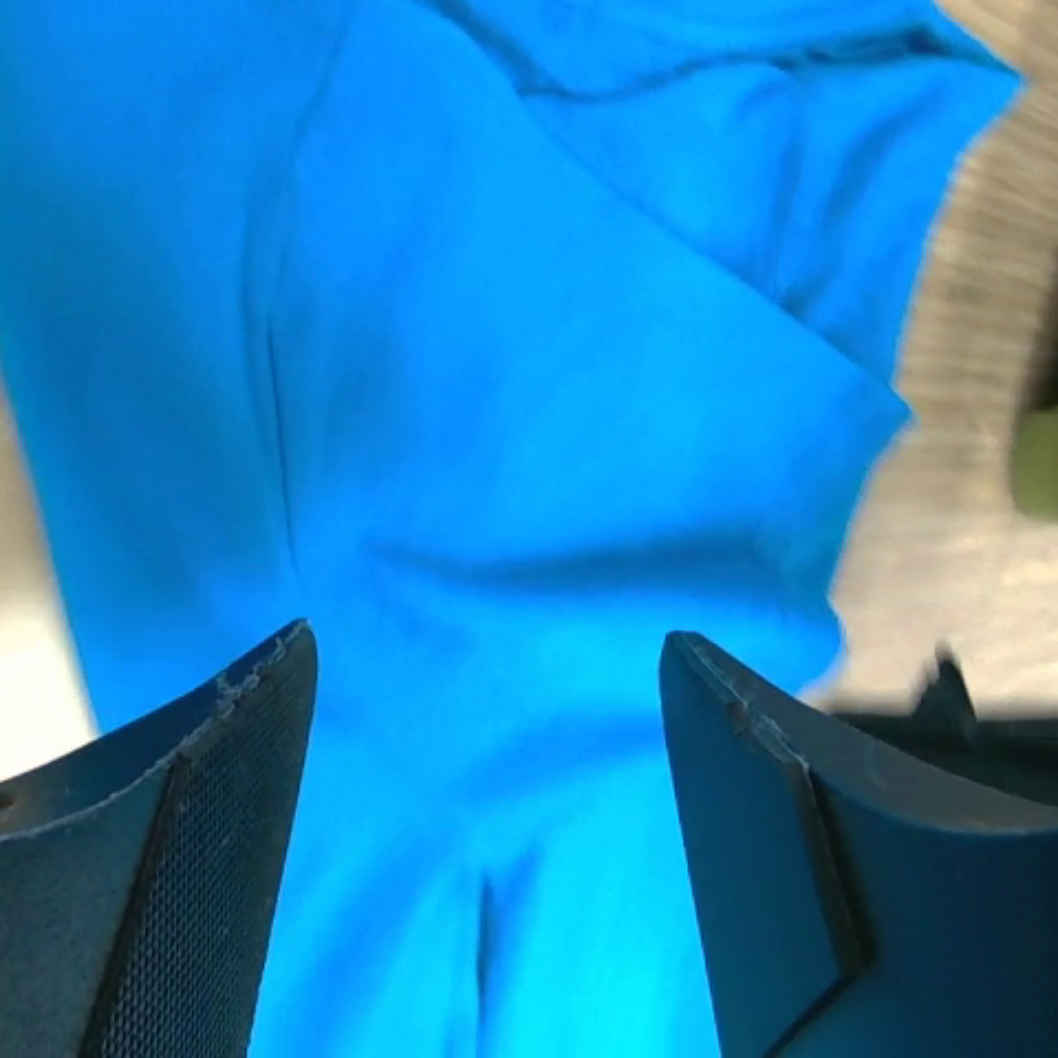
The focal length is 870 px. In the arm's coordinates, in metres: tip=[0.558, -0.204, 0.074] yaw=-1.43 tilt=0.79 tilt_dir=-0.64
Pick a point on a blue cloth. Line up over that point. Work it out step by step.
Blue cloth: at (455, 331)
Where the gripper would land: (385, 568)
Error right in the picture ≈ 0.018 m
Error up in the picture ≈ 0.047 m
Picture right, in the arm's axes = (cos(yaw), sin(yaw)) = (cos(-1.43), sin(-1.43)) = (0.140, -0.990)
Picture up, in the arm's axes = (-sin(yaw), cos(yaw)) = (0.990, 0.140)
Move = error right × picture right + error up × picture up = 0.018 × (0.140, -0.990) + 0.047 × (0.990, 0.140) = (0.049, -0.011) m
Goal = tip + move = (0.558, -0.204) + (0.049, -0.011) = (0.607, -0.215) m
Distance to move = √(0.049² + (-0.011)²) = 0.050 m
Lined up to begin with (within 0.02 m)? 0.050 ≥ 0.02, so no
